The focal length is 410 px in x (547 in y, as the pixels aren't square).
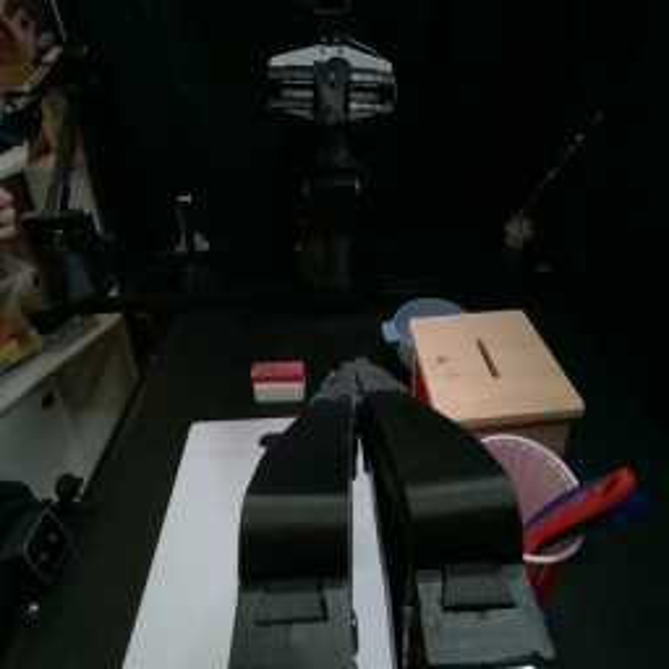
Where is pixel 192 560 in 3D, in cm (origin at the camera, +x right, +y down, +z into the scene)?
(-14.7, 17.1, 41.1)

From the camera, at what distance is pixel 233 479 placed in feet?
1.591

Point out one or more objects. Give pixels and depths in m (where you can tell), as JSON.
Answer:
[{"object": "small red-and-white toy", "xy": [275, 380], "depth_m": 0.565}, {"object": "blue-grey bowl", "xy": [422, 309]}]

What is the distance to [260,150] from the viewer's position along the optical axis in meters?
0.889

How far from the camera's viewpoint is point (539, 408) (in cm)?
41.1

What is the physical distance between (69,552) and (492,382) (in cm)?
46.3

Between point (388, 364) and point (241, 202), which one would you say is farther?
point (241, 202)

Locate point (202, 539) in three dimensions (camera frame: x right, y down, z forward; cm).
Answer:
(-14.2, 16.1, 42.9)

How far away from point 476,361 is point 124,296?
2.099ft

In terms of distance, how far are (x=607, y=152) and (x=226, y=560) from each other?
752 mm

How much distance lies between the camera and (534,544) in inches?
12.28

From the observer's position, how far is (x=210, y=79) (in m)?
0.841

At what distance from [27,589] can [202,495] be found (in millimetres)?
168

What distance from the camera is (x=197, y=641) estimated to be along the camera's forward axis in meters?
0.358

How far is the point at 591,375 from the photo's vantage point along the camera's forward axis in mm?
618

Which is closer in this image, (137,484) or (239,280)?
(137,484)

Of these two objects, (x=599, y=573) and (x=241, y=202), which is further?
(x=241, y=202)

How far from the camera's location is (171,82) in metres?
0.830
